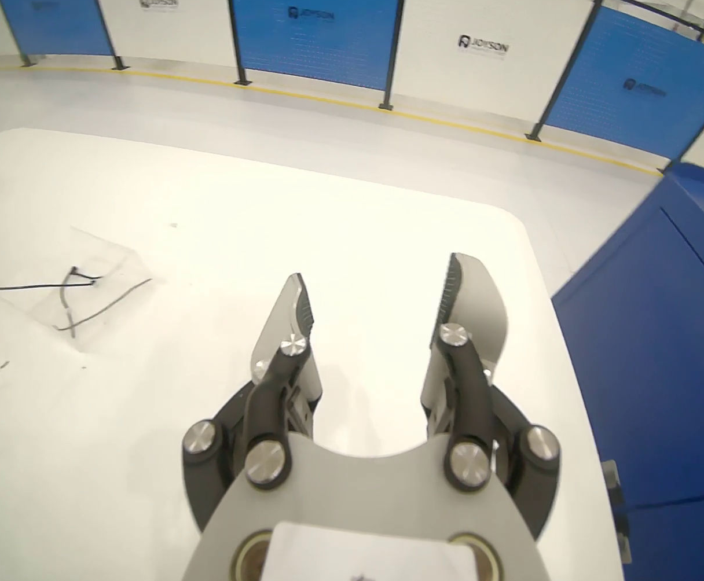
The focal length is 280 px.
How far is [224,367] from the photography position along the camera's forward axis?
0.243 m

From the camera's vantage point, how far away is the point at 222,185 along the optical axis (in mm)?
401

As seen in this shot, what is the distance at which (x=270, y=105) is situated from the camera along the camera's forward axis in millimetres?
2350

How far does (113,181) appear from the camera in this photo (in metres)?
0.393

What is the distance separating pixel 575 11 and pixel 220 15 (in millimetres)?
2905

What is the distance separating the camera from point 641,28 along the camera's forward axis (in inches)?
62.76

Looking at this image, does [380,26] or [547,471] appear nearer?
[547,471]

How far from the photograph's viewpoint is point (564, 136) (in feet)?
7.781

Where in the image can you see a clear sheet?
(110, 258)

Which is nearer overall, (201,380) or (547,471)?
(547,471)

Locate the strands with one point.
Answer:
(62, 286)

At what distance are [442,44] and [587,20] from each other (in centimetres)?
110.4

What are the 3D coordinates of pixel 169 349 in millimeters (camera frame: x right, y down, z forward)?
(-162, 52, 249)

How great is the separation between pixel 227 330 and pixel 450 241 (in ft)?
0.957

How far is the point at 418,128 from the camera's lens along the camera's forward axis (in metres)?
2.295

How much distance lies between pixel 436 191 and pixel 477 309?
1.782m

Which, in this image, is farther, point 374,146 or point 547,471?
point 374,146

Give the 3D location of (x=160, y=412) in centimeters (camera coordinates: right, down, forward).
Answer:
(-14.8, 9.5, 21.7)

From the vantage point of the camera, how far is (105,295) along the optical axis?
0.276 m
